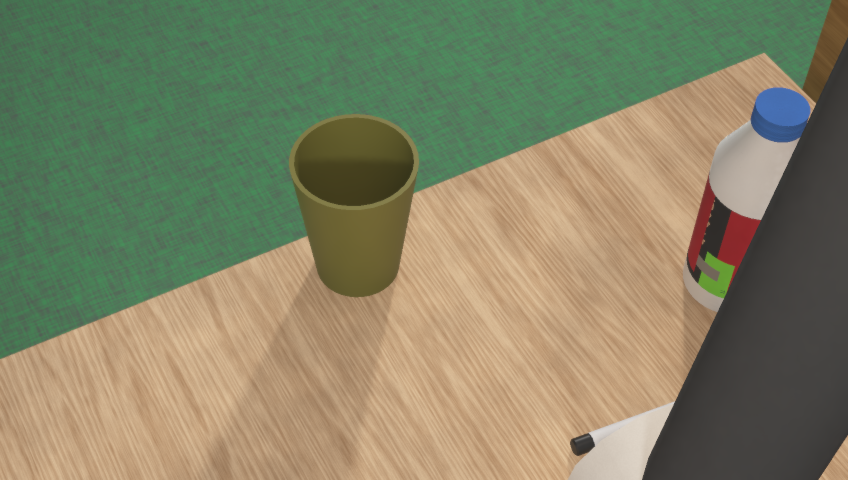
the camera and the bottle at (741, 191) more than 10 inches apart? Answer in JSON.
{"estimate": true}

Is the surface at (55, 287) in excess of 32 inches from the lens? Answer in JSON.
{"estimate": true}

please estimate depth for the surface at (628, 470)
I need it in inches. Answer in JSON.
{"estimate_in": 24.2}

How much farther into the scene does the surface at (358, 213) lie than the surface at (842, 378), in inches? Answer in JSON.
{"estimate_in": 10.8}

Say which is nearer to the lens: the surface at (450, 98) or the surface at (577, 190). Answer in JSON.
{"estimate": "surface at (577, 190)"}

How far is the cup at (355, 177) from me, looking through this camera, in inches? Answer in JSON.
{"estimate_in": 32.7}

